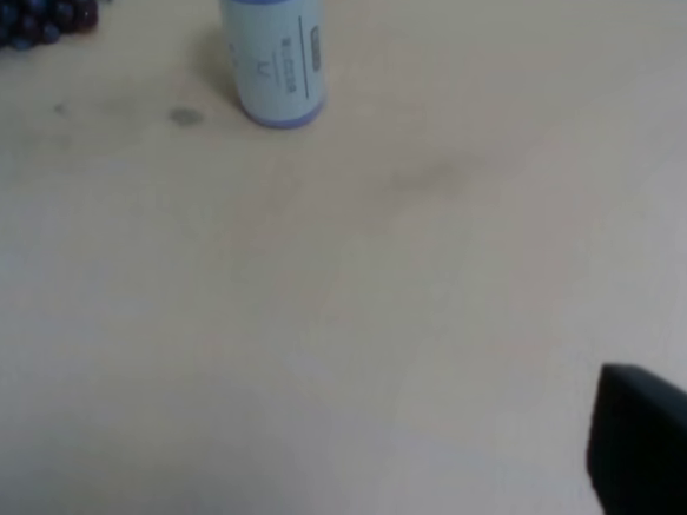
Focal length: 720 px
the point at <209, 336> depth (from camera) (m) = 0.413
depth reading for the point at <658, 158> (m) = 0.490
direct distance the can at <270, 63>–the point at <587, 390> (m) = 0.270
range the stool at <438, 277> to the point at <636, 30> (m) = Not found
